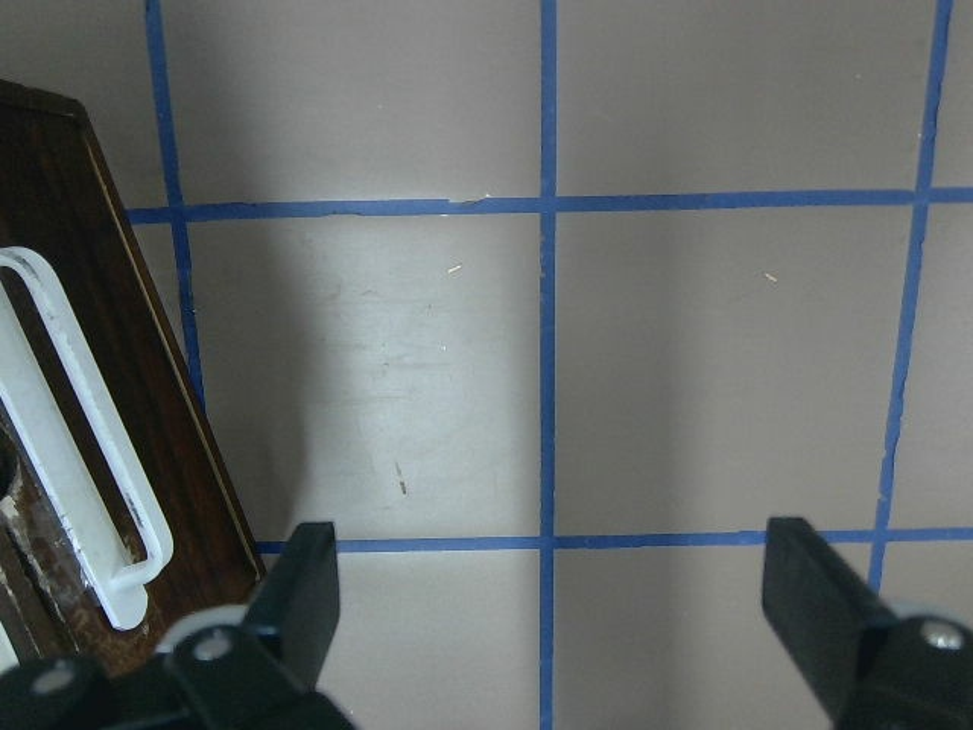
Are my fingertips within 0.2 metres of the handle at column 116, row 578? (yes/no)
No
